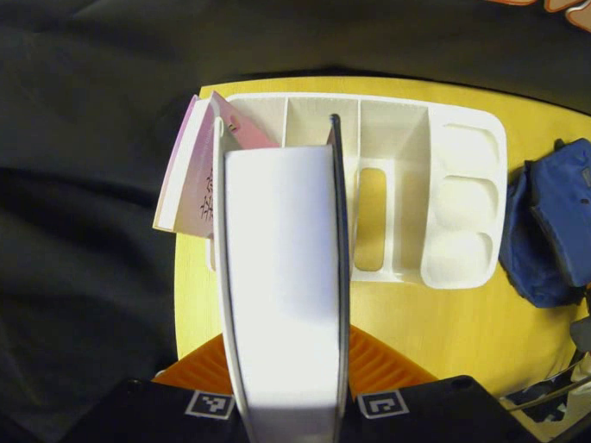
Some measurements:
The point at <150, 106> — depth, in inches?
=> About 16.7 in
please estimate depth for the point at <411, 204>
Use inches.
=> About 13.7 in
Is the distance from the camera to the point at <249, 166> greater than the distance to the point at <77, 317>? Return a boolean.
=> False
